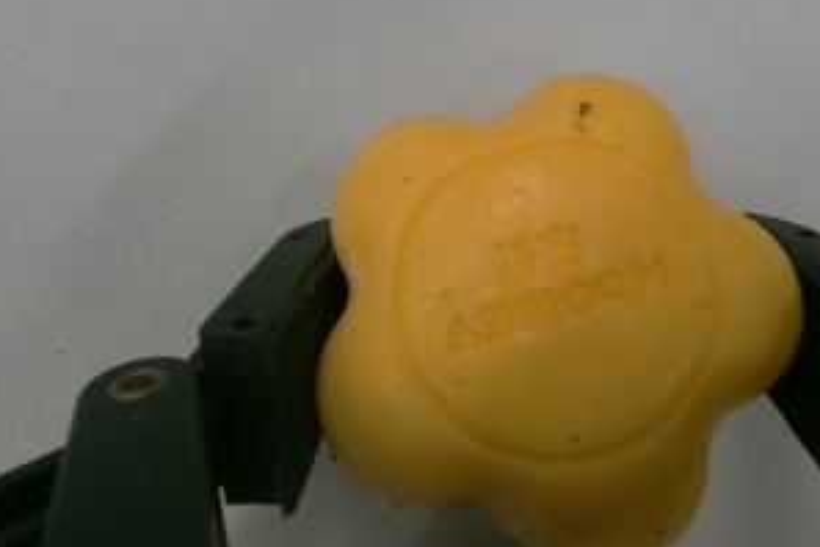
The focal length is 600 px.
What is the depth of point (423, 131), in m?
0.07
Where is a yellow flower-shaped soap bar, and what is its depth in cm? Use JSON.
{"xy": [572, 319], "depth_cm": 6.2}
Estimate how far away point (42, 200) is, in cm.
11.2
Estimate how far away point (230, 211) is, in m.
0.11
